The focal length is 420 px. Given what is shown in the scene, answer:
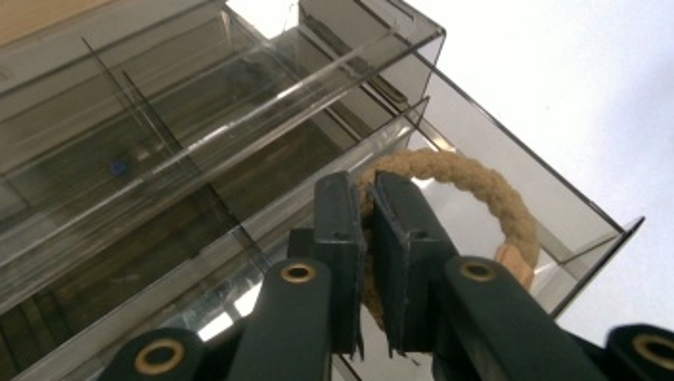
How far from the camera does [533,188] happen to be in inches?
4.10

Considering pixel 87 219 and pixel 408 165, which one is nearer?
pixel 87 219

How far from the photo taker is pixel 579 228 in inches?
4.50

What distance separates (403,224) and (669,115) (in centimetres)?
25.9

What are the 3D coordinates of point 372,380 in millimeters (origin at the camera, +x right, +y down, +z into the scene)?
(15, 79, 174)

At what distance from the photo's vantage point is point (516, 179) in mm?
104

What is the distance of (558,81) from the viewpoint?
10.46 inches

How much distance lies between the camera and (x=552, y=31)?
0.945ft

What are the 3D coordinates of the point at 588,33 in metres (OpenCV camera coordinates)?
(0.172, -0.108, 0.289)

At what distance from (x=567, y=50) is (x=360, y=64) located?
22.5 centimetres

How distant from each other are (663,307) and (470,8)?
0.704 feet

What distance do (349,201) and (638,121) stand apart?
0.242 meters

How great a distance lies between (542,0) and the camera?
0.996ft

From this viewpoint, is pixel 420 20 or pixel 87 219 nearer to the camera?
pixel 87 219

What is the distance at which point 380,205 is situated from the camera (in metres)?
0.093

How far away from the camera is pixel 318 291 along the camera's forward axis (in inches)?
2.64

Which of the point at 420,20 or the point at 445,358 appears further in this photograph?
the point at 420,20

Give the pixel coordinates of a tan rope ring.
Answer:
[489,192]
